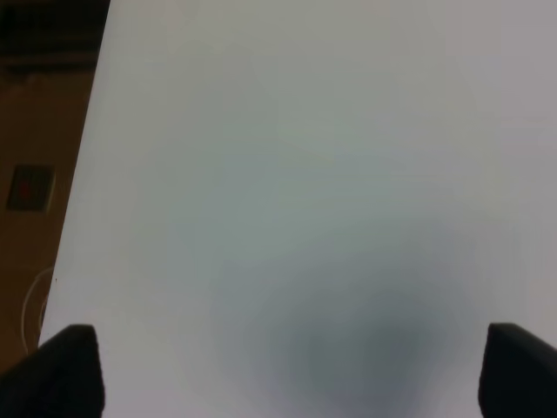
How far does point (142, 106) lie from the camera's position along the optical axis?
454mm

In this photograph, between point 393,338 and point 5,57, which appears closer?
point 393,338

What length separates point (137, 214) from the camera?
0.427 m

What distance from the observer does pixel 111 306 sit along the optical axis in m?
0.407

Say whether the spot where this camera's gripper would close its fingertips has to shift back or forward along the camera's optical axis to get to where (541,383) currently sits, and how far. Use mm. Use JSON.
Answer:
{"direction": "back", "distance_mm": 25}

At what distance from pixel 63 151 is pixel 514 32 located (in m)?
1.506

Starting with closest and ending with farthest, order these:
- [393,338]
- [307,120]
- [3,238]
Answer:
[393,338], [307,120], [3,238]

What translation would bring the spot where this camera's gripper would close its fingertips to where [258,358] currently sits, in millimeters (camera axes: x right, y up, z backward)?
(-21, -73, -251)

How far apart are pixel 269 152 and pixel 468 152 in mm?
153

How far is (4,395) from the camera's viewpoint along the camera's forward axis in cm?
8.8

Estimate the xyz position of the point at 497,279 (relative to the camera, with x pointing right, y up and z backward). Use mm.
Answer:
(147, -46, -364)

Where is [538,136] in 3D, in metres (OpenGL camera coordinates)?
(0.187, 0.056, -0.392)

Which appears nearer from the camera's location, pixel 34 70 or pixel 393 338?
pixel 393 338

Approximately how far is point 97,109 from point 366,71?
233 mm

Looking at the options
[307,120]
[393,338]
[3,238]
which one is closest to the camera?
[393,338]

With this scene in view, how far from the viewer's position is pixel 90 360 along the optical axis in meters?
0.114

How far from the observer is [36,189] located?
5.365 ft

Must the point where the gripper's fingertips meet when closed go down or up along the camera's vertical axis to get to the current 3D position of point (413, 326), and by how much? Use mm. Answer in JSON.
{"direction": "down", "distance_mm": 48}

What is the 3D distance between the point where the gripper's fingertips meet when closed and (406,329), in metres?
0.258

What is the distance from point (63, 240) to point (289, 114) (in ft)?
0.690

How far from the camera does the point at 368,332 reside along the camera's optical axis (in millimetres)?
368

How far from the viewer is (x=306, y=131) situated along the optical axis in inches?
16.85

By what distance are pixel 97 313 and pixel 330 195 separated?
0.658 ft

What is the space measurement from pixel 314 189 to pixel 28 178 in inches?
58.55

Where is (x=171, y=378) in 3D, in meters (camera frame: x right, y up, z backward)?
(-0.081, -0.120, -0.383)

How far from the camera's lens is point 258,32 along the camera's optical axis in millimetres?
463

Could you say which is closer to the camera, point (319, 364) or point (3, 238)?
point (319, 364)
